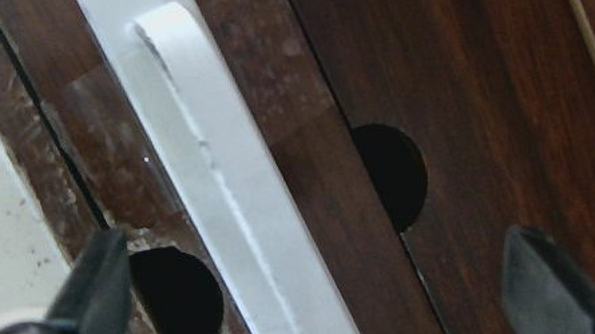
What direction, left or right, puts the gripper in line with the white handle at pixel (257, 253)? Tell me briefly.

My answer: left.

